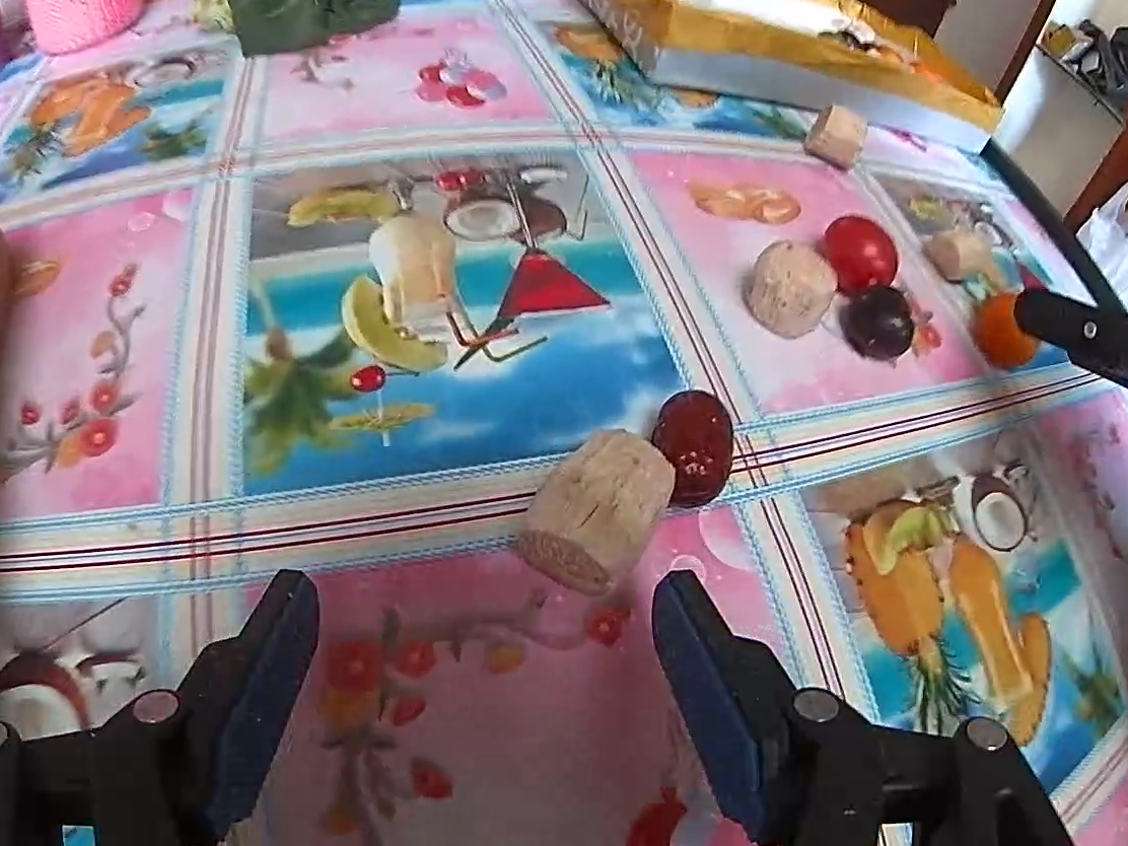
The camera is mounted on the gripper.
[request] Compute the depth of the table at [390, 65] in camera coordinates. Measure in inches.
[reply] about 10.3 inches
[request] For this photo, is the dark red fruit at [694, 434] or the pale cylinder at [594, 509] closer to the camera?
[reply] the pale cylinder
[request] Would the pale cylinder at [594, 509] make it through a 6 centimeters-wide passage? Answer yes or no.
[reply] yes
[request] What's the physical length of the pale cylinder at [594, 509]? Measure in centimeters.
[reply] about 3.6 centimeters
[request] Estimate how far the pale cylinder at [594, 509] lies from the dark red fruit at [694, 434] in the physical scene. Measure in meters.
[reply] about 0.038 meters
